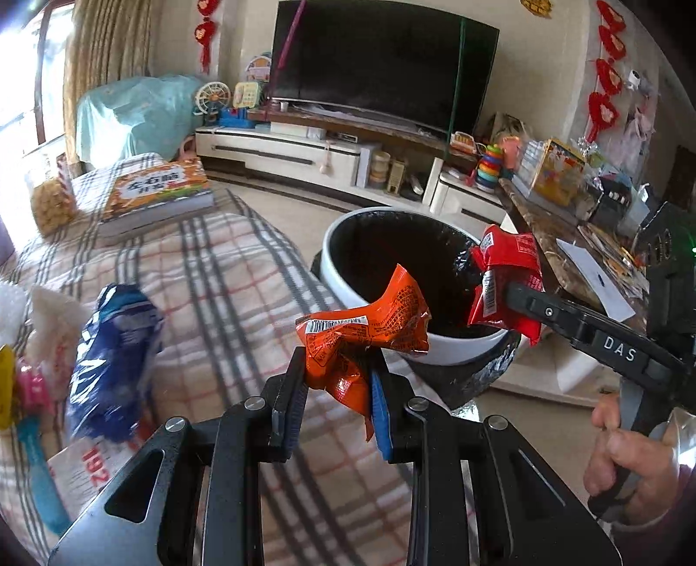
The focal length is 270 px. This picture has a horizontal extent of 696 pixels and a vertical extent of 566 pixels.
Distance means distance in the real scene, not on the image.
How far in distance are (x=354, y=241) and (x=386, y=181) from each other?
1.167 meters

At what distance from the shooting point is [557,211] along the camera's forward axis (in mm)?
668

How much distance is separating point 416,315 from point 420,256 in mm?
254

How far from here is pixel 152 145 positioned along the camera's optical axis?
1195mm

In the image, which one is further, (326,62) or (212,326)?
(326,62)

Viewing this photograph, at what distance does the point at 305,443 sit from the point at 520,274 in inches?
6.97

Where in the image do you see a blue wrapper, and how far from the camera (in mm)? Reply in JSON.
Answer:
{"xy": [113, 348], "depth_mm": 99}

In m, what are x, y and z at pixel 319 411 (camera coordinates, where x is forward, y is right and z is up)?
(0.153, -0.010, -0.077)

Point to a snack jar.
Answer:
(50, 205)

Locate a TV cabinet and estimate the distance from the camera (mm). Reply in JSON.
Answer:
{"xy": [283, 148], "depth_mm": 1323}

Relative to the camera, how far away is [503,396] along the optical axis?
24.93 inches

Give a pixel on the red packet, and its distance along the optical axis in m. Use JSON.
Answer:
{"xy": [505, 279], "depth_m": 0.155}

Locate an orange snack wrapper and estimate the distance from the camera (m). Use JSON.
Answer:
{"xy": [366, 331], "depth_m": 0.098}

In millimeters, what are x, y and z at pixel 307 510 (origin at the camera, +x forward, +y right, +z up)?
(109, -15, -123)

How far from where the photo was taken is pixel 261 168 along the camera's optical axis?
4.736ft

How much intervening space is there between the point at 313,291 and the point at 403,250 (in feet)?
0.565

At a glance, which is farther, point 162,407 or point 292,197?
point 292,197

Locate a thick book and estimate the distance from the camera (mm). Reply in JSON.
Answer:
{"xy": [157, 196], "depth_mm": 281}

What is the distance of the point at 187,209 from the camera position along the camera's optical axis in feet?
0.935

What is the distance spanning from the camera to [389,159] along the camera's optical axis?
4.047 feet

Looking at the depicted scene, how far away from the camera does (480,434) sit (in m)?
0.062

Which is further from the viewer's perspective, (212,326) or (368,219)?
(368,219)

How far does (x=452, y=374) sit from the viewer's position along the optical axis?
182mm
